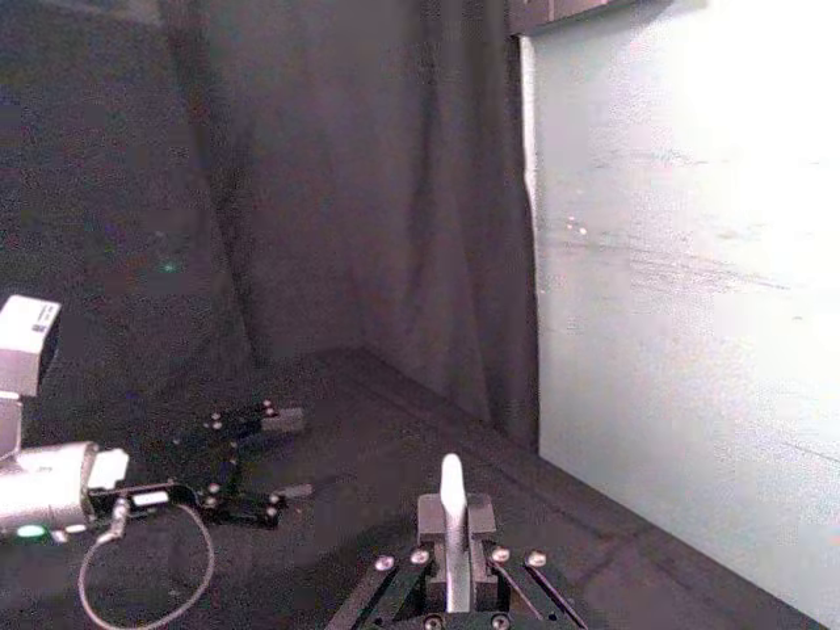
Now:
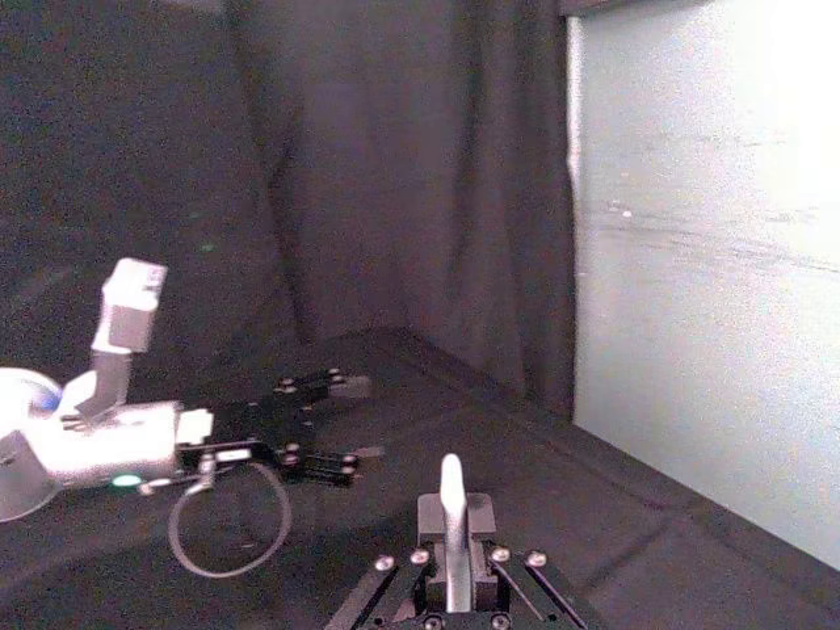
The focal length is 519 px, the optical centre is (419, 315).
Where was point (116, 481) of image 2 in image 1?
[20, 531]
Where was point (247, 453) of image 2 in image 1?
[165, 496]
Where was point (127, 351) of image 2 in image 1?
[16, 395]
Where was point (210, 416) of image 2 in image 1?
[126, 458]
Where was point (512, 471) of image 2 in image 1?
hidden
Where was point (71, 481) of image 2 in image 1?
out of view
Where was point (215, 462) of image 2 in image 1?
[130, 507]
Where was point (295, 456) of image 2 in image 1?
[215, 498]
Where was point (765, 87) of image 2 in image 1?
[709, 106]
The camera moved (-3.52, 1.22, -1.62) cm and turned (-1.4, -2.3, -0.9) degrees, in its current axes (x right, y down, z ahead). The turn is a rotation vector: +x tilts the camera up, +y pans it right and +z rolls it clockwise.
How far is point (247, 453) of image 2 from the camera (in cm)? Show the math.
Same point in image 1: (165, 496)
Lens distortion: small
Corrected for the turn = (165, 496) rotated by (1.4, 2.3, 0.9) degrees = (190, 475)
Parallax in x = 190 - 247 = -57 px
Pixels from centre = 190 - 419 = -229 px
Depth = (focal length × move right - pixels from centre × move ahead) / parallax = (519 × (-3.52) - (-229) × (-1.62)) / (-57) = (-1826.88 - 370.98) / (-57) = -2197.86 / (-57) = 38.6 cm
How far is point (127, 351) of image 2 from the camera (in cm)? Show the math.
Same point in image 1: (16, 395)
Lens distortion: small
Corrected for the turn = (16, 395) rotated by (1.4, 2.3, 0.9) degrees = (49, 374)
Parallax in x = 49 - 127 = -78 px
Pixels from centre = 49 - 419 = -370 px
Depth = (focal length × move right - pixels from centre × move ahead) / parallax = (519 × (-3.52) - (-370) × (-1.62)) / (-78) = (-1826.88 - 599.4) / (-78) = -2426.28 / (-78) = 31.1 cm
